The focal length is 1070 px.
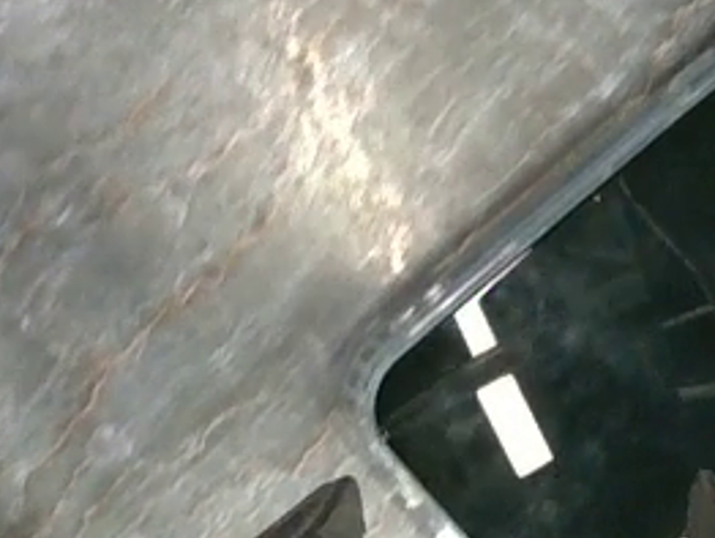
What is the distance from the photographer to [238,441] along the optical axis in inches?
7.09

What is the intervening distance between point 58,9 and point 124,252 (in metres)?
0.04

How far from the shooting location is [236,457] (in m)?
0.18

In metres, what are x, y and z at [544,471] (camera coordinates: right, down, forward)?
(0.034, 0.036, 0.188)

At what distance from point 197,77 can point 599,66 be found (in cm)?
6.8

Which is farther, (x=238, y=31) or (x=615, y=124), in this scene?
(x=615, y=124)

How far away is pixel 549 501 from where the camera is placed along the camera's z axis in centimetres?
18.9

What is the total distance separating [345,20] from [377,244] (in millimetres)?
36

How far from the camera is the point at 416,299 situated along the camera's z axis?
7.30 inches

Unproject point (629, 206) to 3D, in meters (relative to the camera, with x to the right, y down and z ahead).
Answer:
(0.047, -0.011, 0.184)

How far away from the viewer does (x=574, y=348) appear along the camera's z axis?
0.19 metres

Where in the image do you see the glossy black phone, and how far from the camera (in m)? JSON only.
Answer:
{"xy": [713, 288], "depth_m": 0.191}

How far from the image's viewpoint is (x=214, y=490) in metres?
0.18

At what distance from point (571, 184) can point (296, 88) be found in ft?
0.16

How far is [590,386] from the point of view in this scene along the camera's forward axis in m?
0.19

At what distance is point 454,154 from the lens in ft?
0.60
